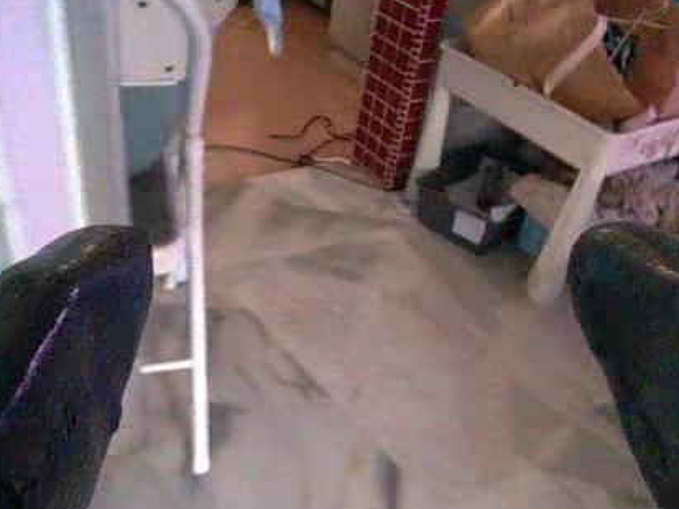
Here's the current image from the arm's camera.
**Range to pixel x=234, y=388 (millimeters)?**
The camera is separated from pixel x=234, y=388 by 1105 mm.

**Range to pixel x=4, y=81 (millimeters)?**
The camera is separated from pixel x=4, y=81 by 407 mm.

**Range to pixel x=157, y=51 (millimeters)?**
The camera is separated from pixel x=157, y=51 by 674 mm.

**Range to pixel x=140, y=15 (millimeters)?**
The camera is separated from pixel x=140, y=15 by 627 mm.

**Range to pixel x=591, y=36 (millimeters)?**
The camera is separated from pixel x=591, y=36 by 1132 mm.

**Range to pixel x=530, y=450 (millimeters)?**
The camera is separated from pixel x=530, y=450 by 1090 mm.

